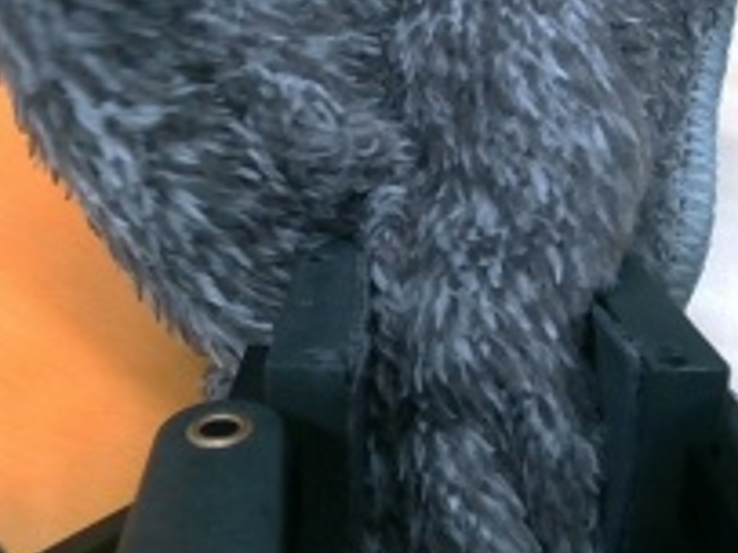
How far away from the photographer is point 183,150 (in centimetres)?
9.0

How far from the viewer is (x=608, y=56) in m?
0.09

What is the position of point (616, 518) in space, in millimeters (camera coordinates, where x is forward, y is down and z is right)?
(78, 24, 25)

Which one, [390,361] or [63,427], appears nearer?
[390,361]

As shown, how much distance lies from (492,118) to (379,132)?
0.01 metres

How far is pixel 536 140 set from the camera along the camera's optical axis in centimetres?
8.6

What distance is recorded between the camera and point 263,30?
0.10 m

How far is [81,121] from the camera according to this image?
0.09 m

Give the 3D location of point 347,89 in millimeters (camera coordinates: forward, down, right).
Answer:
(95, -23, -3)

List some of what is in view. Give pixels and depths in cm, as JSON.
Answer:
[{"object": "grey cloth", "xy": [390, 89], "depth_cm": 9.6}]

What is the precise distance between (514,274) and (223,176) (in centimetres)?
3.5

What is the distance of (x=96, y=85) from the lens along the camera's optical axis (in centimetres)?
8.6

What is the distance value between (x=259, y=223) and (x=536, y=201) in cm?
3.2

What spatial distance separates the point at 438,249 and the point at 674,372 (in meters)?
0.03

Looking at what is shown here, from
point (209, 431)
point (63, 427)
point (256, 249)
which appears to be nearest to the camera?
point (209, 431)

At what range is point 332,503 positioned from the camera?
2.92 inches

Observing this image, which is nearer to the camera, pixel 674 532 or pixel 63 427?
pixel 674 532

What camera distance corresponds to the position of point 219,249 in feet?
0.30
